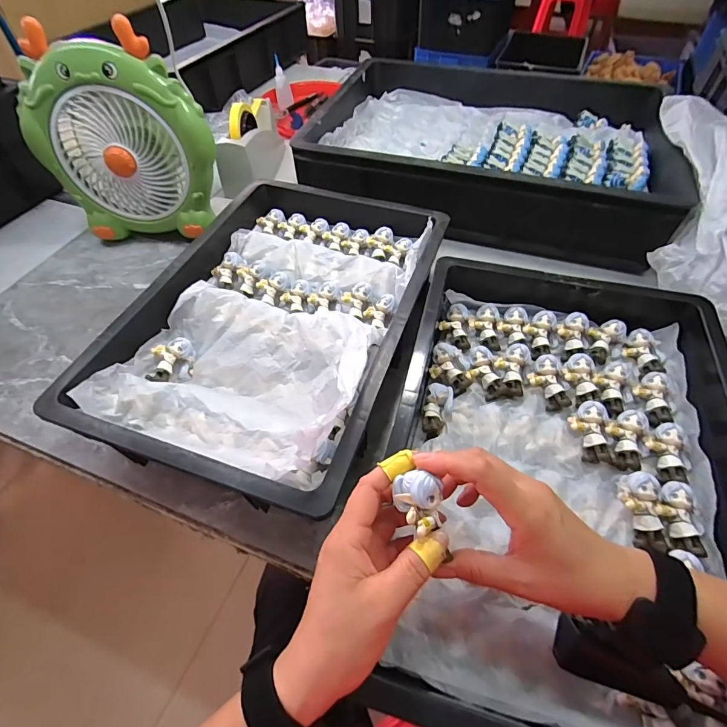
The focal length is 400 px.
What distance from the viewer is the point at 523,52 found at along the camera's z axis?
1888 millimetres

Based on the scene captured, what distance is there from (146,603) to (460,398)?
1.282m

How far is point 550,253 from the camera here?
2.015 ft

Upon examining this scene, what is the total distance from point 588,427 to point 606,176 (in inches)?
17.53

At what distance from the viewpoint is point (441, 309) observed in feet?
1.752

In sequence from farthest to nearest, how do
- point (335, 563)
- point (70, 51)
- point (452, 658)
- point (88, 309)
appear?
point (88, 309), point (70, 51), point (452, 658), point (335, 563)

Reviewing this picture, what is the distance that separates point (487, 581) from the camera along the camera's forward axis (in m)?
0.255

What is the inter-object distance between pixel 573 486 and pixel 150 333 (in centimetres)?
48.0

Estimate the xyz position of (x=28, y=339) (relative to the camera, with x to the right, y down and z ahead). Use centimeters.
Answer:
(-45.5, -3.3, 54.3)

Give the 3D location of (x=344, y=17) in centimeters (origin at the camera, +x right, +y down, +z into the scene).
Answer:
(-8.9, -160.6, 185.5)

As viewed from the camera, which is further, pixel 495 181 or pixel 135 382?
pixel 495 181

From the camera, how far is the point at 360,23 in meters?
1.860

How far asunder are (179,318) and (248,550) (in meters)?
0.280

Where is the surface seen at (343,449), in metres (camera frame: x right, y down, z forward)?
(-0.017, 0.074, 0.345)

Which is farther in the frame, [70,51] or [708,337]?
[70,51]

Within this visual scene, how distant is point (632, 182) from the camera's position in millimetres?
605

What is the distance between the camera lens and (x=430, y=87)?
82.1 centimetres

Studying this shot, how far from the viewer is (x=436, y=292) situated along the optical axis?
1.526 feet

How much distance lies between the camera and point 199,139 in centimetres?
55.6

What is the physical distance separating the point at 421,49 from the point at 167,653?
247.6 centimetres

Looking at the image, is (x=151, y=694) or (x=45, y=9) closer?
(x=45, y=9)

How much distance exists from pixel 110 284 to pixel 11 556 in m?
1.185

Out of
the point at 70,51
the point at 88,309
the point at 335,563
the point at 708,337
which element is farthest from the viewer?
the point at 88,309
